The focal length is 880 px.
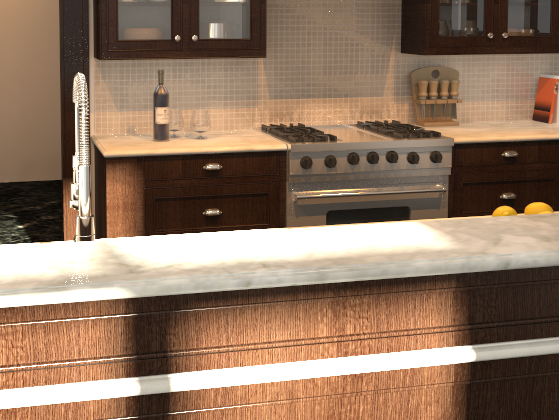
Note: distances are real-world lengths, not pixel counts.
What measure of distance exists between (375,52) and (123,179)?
180cm

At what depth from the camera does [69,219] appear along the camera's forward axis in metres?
4.89

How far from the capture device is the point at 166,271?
1693 millimetres

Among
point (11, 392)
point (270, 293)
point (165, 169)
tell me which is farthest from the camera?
point (165, 169)

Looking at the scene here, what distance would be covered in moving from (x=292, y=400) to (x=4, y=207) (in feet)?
19.1

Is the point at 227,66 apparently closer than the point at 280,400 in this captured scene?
No

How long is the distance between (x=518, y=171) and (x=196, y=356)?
3640 mm

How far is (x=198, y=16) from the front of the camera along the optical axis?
4.57 metres

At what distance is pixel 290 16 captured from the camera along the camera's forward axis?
5034 millimetres

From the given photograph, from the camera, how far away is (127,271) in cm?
169

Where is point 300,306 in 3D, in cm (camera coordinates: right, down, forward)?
(4, 18, 176)

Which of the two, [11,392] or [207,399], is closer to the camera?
[11,392]

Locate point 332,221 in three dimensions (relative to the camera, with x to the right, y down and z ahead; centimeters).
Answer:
(27, 5, 472)

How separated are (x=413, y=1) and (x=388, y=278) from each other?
11.8 ft

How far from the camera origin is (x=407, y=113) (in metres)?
5.39

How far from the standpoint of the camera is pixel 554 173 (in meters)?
5.07

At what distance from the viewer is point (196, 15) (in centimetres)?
457

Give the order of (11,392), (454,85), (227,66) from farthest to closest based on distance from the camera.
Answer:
(454,85)
(227,66)
(11,392)

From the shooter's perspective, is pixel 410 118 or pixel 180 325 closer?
pixel 180 325

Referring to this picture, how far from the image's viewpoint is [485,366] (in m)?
1.91

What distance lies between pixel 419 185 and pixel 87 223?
3034 millimetres

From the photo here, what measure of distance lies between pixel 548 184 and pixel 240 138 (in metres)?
1.74

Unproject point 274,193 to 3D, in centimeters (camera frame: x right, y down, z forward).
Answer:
(-3, -9, 459)
